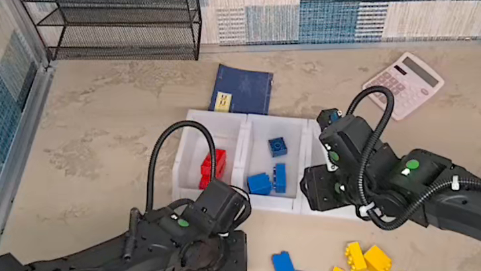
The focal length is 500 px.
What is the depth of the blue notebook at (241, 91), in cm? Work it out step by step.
Endpoints: (213, 86), (269, 96)
Real span ~ 12.7 cm
Apparent span = sqrt((269 - 213)**2 + (96 - 86)**2) = 57 px
Depth = focal length * real span / apparent span = 500 * 12.7 / 57 = 111.4 cm
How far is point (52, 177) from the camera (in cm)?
101.8
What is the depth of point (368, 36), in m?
1.257
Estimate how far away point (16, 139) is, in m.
1.132
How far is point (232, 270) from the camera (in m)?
0.780
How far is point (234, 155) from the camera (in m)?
0.950
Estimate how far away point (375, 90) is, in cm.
72.3
